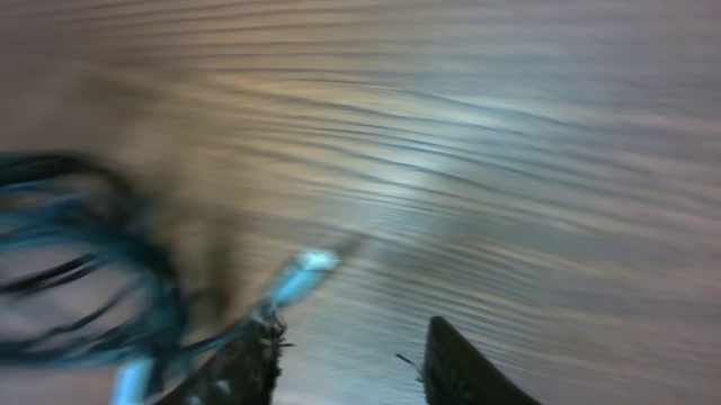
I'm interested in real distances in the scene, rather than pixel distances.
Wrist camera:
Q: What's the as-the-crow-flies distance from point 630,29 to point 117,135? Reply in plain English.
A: I'd say 274 millimeters.
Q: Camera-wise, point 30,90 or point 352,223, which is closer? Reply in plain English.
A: Point 352,223 is the nearer one.
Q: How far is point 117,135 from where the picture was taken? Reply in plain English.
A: Maybe 221 millimeters.
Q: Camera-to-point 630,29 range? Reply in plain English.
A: It's roughly 155 millimeters from the lens.
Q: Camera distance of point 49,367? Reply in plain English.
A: I'd estimate 239 millimeters.
